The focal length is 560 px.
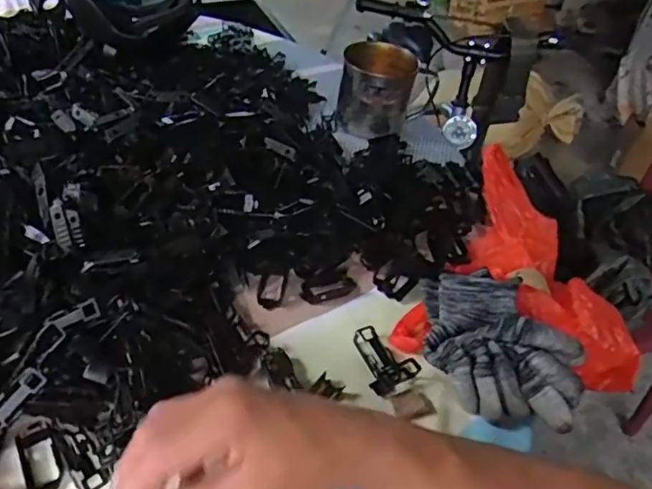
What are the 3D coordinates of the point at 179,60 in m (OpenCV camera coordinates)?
(-0.197, -0.247, 0.746)

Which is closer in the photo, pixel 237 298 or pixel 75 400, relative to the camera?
pixel 75 400

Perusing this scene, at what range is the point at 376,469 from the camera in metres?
0.319

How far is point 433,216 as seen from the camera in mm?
607

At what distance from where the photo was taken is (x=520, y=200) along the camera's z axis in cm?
57.4

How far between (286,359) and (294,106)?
0.407 meters

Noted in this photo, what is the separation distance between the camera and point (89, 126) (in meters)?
0.538

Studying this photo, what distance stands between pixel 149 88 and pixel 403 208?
12.46 inches

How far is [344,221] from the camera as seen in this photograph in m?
0.541

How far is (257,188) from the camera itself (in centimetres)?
55.7

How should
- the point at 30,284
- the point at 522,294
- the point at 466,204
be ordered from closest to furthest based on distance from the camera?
the point at 30,284 → the point at 522,294 → the point at 466,204

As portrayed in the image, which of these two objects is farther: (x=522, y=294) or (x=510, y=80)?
(x=510, y=80)

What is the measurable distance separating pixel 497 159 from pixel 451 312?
18.6 centimetres

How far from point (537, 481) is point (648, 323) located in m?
0.902

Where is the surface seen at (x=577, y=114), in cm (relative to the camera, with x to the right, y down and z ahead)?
(99.1, -51.2, 228.4)

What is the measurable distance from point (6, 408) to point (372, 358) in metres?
0.264

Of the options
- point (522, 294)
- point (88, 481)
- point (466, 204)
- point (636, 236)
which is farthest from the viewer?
point (636, 236)

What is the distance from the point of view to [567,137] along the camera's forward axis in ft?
7.372

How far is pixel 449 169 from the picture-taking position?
68.2 centimetres

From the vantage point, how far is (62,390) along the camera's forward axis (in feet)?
1.235

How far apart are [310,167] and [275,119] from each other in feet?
0.288

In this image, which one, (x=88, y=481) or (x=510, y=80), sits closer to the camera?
(x=88, y=481)

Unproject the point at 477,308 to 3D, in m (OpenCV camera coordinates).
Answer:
(0.124, 0.053, 0.471)
